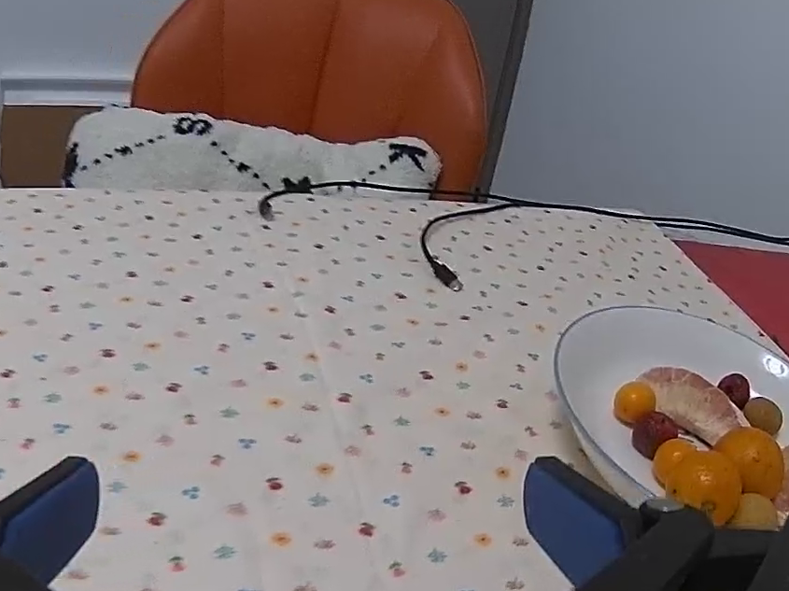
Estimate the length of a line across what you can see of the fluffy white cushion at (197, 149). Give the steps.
Real size ~ 46.9 cm
Edges: (69, 147), (435, 153)
Apparent size = sqrt((435 - 69)**2 + (153 - 147)**2) = 366 px
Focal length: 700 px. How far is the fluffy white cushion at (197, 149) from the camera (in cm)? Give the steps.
Distance from the camera = focal length * real size / apparent size = 700 * 46.9 / 366 = 89.7 cm
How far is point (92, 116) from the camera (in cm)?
86.6
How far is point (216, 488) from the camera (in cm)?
29.8
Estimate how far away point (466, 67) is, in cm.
86.2
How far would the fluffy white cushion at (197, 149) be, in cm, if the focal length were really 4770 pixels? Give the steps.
Distance from the camera = focal length * real size / apparent size = 4770 * 46.9 / 366 = 611.2 cm
